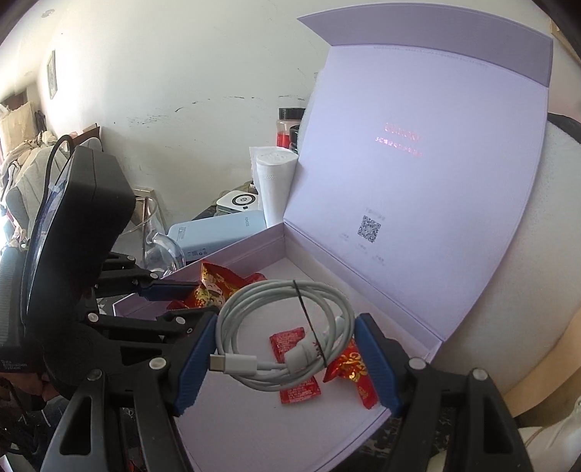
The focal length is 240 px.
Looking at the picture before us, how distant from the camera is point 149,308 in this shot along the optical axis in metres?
0.211

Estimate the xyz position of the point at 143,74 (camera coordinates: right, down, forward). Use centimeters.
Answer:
(-42.8, -49.0, 47.6)

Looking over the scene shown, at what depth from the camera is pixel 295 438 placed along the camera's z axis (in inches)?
5.49

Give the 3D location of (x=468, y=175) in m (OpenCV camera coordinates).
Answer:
(0.125, -0.045, 0.128)

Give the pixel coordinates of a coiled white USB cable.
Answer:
[288,344]

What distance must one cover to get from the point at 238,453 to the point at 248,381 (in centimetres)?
11.0

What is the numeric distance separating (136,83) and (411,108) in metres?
0.768

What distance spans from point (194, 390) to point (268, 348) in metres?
0.148

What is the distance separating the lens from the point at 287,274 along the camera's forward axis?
290 mm

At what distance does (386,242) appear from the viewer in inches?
7.36

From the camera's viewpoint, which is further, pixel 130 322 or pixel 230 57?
pixel 230 57

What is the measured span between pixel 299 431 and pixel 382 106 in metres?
0.283

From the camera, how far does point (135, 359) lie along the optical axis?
0.288 ft

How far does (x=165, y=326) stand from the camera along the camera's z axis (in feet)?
0.400

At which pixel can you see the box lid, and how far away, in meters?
(403, 179), 0.169 meters

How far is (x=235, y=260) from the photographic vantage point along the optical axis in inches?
10.36

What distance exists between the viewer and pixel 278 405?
164 mm

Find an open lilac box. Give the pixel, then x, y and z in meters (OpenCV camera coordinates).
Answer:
(249, 429), at (-0.034, 0.160, 0.146)

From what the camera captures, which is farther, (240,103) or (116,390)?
(240,103)

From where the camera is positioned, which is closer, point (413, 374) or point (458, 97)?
point (413, 374)
